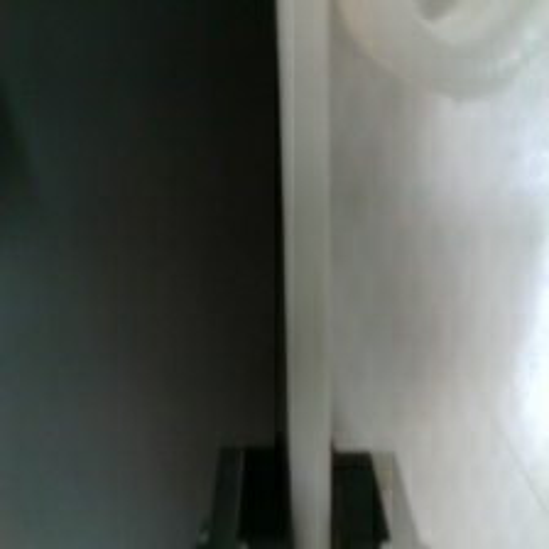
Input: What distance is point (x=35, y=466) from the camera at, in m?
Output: About 0.120 m
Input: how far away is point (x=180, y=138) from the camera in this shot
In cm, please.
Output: About 9.9 cm
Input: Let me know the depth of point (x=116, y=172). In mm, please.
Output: About 101 mm
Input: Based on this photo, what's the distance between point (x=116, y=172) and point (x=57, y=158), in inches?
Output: About 0.6 in
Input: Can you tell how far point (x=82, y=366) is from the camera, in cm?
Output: About 11.2 cm
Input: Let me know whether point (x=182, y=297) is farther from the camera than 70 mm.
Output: Yes
